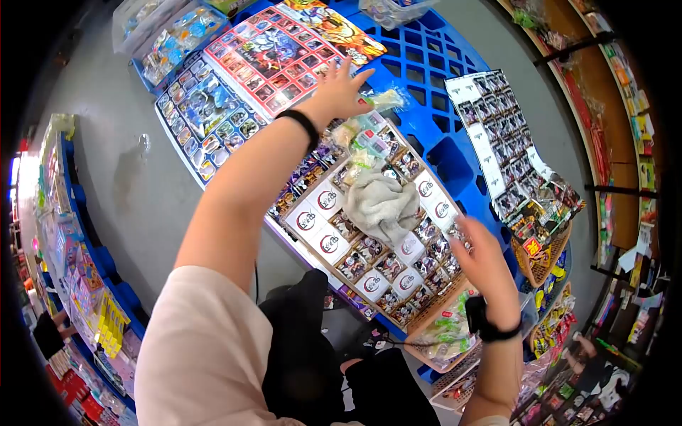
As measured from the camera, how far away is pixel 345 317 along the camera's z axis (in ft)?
2.194

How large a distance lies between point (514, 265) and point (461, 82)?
24.18 inches

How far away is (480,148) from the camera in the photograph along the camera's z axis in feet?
1.593

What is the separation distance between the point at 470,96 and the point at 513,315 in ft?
1.814

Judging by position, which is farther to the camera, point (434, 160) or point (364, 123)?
point (434, 160)

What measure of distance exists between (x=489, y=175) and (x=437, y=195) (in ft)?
0.651

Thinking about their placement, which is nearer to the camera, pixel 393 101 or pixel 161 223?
pixel 393 101

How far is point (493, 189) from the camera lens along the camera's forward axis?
1.663ft

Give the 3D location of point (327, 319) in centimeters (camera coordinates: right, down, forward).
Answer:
(-4.8, 32.9, 66.9)

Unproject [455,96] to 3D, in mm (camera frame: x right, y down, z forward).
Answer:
(303, -330, 456)

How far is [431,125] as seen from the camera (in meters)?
0.466

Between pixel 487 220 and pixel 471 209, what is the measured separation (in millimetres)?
63

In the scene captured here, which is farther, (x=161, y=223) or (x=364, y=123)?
(x=161, y=223)

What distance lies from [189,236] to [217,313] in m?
0.085

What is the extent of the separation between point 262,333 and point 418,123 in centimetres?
51.7

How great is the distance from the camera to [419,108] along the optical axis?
1.508 ft

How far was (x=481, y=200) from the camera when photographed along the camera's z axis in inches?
20.11

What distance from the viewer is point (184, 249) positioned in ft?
0.546

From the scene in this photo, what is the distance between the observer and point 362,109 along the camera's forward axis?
1.185 ft

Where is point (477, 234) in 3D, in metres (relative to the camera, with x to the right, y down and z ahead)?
(0.186, 0.020, 0.259)

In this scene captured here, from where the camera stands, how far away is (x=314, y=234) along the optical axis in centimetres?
45.6
